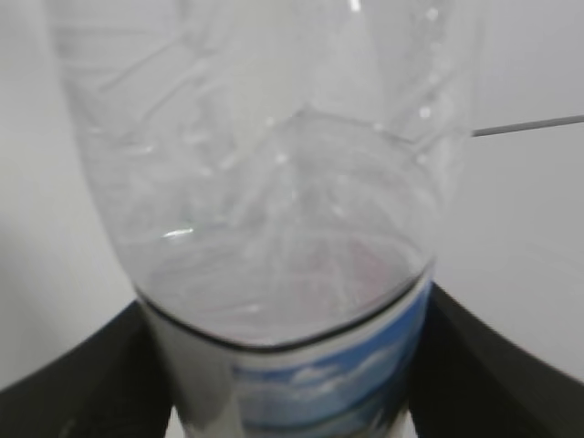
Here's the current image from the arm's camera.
Question: What depth would a depth sensor at the camera report for point (x=483, y=223) in mm? Tell me briefly.
Answer: Depth: 318 mm.

Question: For this photo, is point (x=18, y=182) or point (x=98, y=400) closer to the camera? Tell me briefly.
Answer: Looks like point (x=98, y=400).

Question: Depth order question: does point (x=77, y=298) come after point (x=76, y=402) going away from the camera? Yes or no?
Answer: Yes.

Question: How far are point (x=440, y=103) and point (x=98, y=400) from each other in mm? Answer in a sentence.
Answer: I'd say 350 mm.

